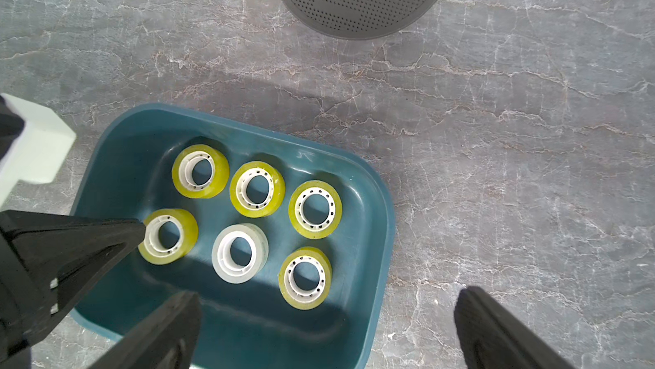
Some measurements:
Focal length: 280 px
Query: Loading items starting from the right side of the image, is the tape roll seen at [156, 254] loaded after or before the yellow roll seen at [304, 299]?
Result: after
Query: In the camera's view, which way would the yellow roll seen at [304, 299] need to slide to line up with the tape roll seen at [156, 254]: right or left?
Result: left
